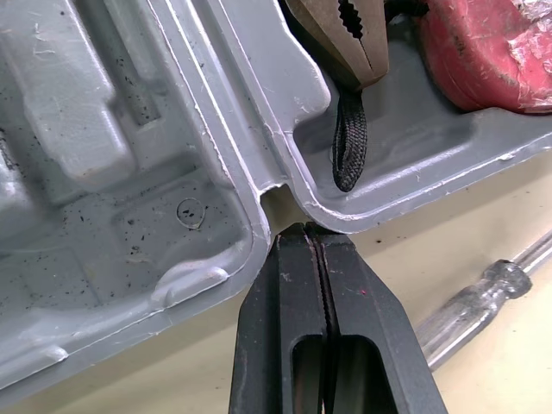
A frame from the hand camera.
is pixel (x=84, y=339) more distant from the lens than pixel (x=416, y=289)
No.
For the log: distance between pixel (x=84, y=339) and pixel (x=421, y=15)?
Approximately 12.1 cm.
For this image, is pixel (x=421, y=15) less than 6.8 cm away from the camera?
No.
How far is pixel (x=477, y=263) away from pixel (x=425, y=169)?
Approximately 3.6 cm.
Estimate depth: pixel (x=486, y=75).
Approximately 8.3 cm.
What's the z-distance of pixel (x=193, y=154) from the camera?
Approximately 9.0 cm.
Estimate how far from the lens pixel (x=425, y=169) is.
Approximately 9.4 cm.
